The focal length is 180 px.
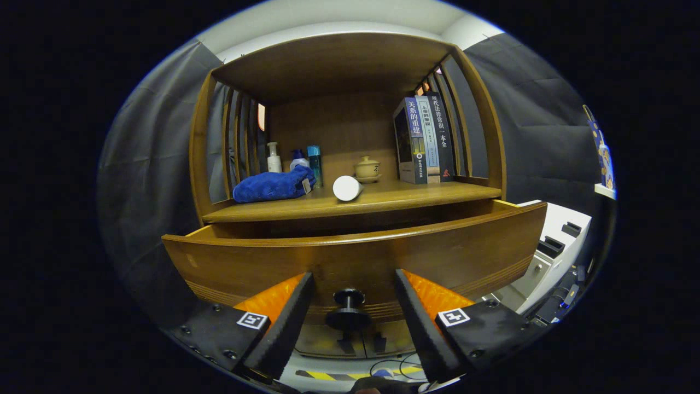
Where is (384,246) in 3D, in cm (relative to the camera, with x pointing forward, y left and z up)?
(14.1, -2.5, -4.0)

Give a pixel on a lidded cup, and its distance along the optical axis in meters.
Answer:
[367, 168], 0.497 meters

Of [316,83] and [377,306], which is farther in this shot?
[316,83]

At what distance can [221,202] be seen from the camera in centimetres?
31.9

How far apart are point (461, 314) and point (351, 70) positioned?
583 millimetres

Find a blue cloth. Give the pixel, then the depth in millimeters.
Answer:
[270,186], 358 millimeters

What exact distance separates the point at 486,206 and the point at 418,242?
0.707ft

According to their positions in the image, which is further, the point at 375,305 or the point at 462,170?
the point at 462,170

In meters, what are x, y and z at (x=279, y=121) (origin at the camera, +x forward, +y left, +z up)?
(0.557, 0.276, 0.350)

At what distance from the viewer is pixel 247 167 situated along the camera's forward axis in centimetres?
43.3

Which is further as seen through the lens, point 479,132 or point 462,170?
point 479,132

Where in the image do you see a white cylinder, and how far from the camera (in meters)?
(347,187), 0.267 meters

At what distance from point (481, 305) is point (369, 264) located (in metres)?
0.099

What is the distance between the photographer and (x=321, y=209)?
25.8 cm

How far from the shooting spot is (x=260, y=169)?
50.8cm

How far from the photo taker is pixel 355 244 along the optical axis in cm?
14.0

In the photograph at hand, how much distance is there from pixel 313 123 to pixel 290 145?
0.121 meters

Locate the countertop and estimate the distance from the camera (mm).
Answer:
[416,197], 262 mm

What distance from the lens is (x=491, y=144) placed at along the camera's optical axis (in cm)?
23.5

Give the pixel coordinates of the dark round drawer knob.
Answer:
(349,309)

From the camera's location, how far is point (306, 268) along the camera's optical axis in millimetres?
143

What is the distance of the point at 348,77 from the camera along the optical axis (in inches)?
16.25
